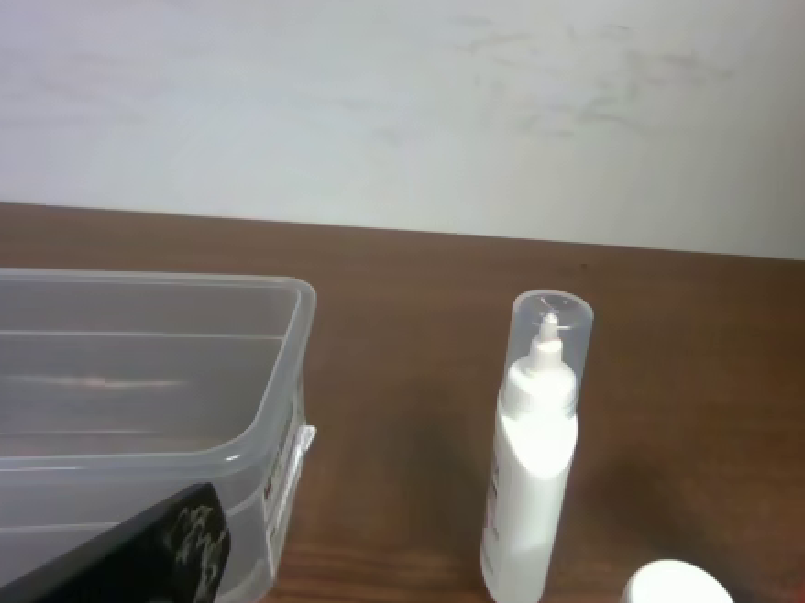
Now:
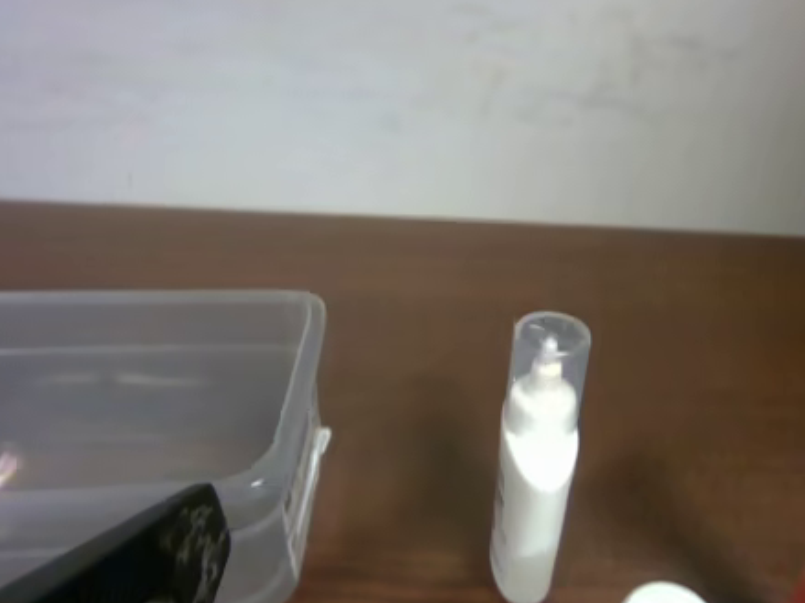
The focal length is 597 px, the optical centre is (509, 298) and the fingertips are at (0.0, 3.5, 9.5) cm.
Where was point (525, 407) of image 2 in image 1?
[523, 387]
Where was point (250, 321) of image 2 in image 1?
[235, 308]
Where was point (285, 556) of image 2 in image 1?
[262, 548]
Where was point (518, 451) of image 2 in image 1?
[514, 436]
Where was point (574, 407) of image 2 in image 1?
[574, 391]
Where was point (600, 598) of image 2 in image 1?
out of view
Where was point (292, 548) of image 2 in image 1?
[270, 541]
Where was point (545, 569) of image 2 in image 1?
[541, 566]
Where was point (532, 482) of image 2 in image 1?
[529, 469]
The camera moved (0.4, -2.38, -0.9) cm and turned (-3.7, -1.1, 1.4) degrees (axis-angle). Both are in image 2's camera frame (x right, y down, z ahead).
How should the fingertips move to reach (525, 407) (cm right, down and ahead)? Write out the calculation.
Match in image 1: (523, 387)
Lens distortion: small
Without the rotation = (523, 387) rotated by (3.7, 1.1, -1.4) degrees = (536, 347)
Shift in y = 347 - 407 = -60 px
Pixels from centre = 347 - 298 = 49 px
Depth = (focal length * move down - pixels from centre * move ahead) / shift = (597 * (-2.38) - 49 * (-0.9)) / (-60) = (-1420.86 - (-44.1)) / (-60) = -1376.76 / (-60) = 22.9 cm
Right of the camera = (x - centre x) * depth / focal length = (525 - 509) * 22.9 / 597 = 0.6 cm
Down from the camera = (y - centre y) * depth / focal length = (407 - 298) * 22.9 / 597 = 4.2 cm
From the fingertips = (right, down, depth) - fingertips = (0.6, 4.2, 22.9) - (0.0, 3.5, 9.5) = (0.6, 0.7, 13.4) cm
Between the fingers? no
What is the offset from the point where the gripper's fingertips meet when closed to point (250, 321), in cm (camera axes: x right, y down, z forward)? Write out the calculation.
Match in image 1: (235, 308)
Lens distortion: small
Without the rotation = (235, 308) rotated by (3.7, 1.1, -1.4) degrees = (248, 276)
Shift in y = 276 - 321 = -45 px
Pixels from centre = 276 - 298 = -22 px
Depth = (focal length * move down - pixels from centre * move ahead) / shift = (597 * (-2.38) - (-22) * (-0.9)) / (-45) = (-1420.86 - 19.8) / (-45) = -1440.66 / (-45) = 32.0 cm
Right of the camera = (x - centre x) * depth / focal length = (250 - 509) * 32.0 / 597 = -13.9 cm
Down from the camera = (y - centre y) * depth / focal length = (321 - 298) * 32.0 / 597 = 1.2 cm
From the fingertips = (right, down, depth) - fingertips = (-13.9, 1.2, 32.0) - (0.0, 3.5, 9.5) = (-13.9, -2.3, 22.5) cm
Between the fingers? no
